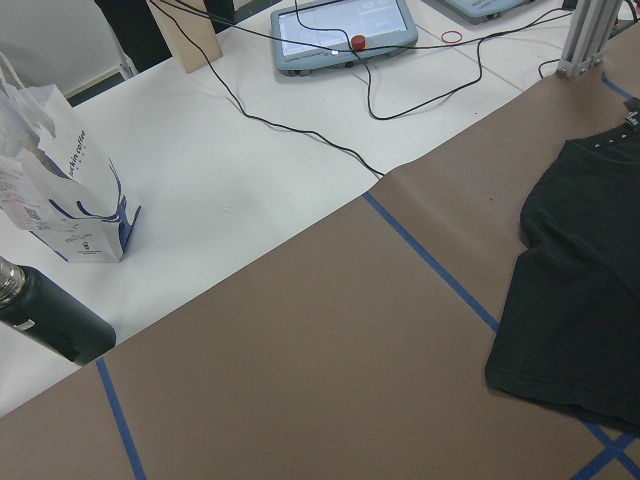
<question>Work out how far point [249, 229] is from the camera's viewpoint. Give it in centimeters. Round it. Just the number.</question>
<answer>78</answer>
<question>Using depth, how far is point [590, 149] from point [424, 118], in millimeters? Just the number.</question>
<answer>307</answer>
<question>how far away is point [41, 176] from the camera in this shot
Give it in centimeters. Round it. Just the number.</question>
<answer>58</answer>
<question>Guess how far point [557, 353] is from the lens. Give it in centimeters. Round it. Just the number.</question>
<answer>49</answer>
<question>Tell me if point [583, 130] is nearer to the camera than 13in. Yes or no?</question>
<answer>No</answer>
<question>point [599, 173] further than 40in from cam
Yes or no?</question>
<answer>No</answer>
